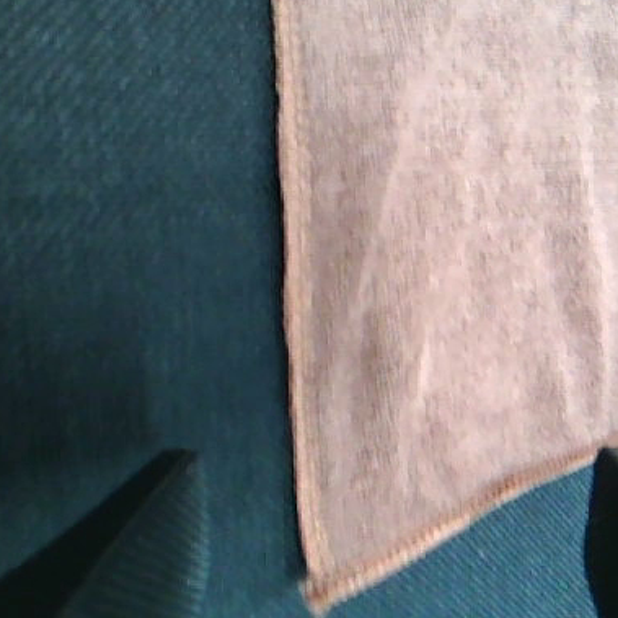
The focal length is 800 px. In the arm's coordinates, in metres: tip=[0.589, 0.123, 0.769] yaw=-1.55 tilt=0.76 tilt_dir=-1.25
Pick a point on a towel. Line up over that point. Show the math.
Towel: at (563, 217)
Where the gripper would land: (242, 435)
Gap right in the picture ~ 0.107 m
Gap up in the picture ~ 0.037 m
Picture right, in the arm's axes = (cos(yaw), sin(yaw)) = (cos(-1.55), sin(-1.55)) = (0.021, -1.000)
Picture up, in the arm's axes = (-sin(yaw), cos(yaw)) = (1.000, 0.021)
Move = gap right * picture right + gap up * picture up = 0.107 * (0.021, -1.000) + 0.037 * (1.000, 0.021) = (0.039, -0.106) m
New position = tip + move = (0.589, 0.123) + (0.039, -0.106) = (0.628, 0.017) m
Distance to move = sqrt(0.039**2 + (-0.106)**2) = 0.113 m
Already lined up (within 0.02 m)? 0.113 >= 0.02, so no
